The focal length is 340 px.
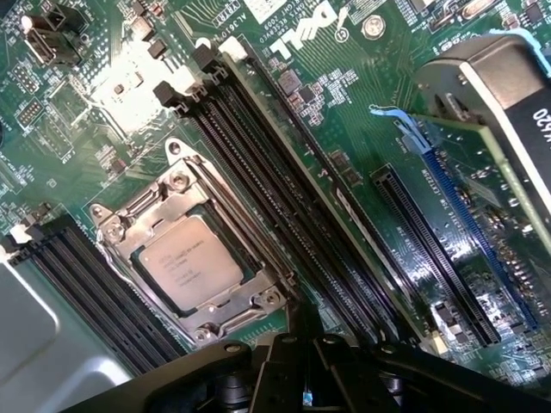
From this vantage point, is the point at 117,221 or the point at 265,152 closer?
the point at 265,152

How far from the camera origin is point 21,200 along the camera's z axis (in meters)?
0.177

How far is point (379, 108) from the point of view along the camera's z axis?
0.131 meters

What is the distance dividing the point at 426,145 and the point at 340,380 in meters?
0.082

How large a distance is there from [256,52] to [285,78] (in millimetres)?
16

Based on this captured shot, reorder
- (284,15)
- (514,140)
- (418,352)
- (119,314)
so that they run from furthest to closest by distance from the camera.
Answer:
(119,314), (284,15), (418,352), (514,140)

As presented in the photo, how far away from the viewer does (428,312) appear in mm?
152

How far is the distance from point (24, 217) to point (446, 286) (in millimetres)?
212

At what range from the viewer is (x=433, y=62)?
80 mm

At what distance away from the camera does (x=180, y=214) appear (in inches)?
6.03

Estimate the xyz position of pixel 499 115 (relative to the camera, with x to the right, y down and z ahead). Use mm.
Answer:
(42, -18, 63)

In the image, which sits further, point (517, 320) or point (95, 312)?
point (95, 312)

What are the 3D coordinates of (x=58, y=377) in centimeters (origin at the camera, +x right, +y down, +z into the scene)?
(-11.4, 8.8, 17.6)

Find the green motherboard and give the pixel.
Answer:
(345, 112)

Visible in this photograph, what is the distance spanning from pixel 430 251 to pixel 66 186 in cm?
17.3

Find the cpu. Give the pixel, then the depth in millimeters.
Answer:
(188, 261), 160 millimeters

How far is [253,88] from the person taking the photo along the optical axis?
0.121 meters

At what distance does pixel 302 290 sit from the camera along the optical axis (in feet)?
0.531

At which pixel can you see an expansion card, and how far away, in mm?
(509,95), 62 mm

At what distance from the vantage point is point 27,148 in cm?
16.6
